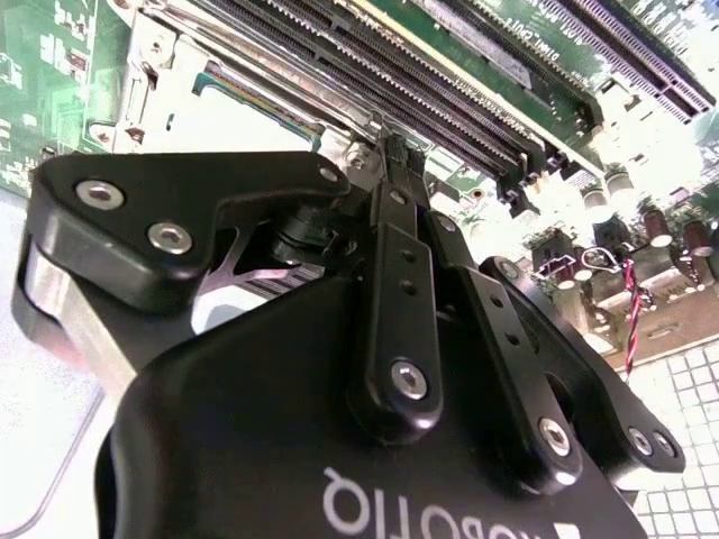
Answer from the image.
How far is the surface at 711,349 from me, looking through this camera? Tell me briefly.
15.0 cm or so.
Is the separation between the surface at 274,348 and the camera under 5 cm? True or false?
False
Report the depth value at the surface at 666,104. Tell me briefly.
Somewhere near 11.6 cm.
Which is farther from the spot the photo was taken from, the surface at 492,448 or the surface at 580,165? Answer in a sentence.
The surface at 580,165, it's more distant.
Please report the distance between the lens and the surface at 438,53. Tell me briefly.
Around 9.2 cm.
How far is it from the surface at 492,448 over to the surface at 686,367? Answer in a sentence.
That's roughly 12.1 cm.
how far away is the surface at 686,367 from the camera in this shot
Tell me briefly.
15.5 cm or so.
